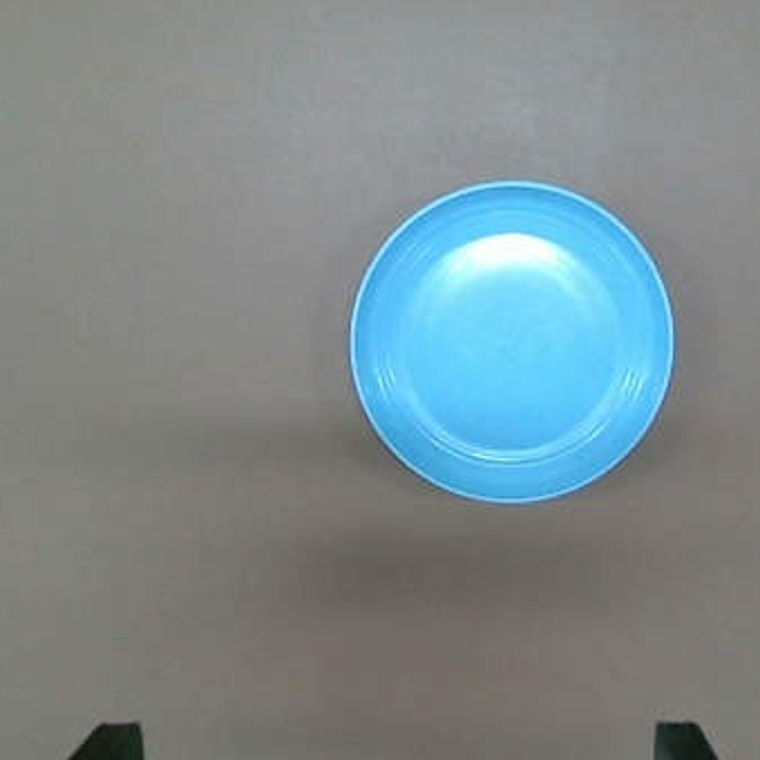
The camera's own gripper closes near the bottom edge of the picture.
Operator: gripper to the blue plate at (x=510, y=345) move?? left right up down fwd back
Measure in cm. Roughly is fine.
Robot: 4 centimeters right, 7 centimeters up, 39 centimeters forward
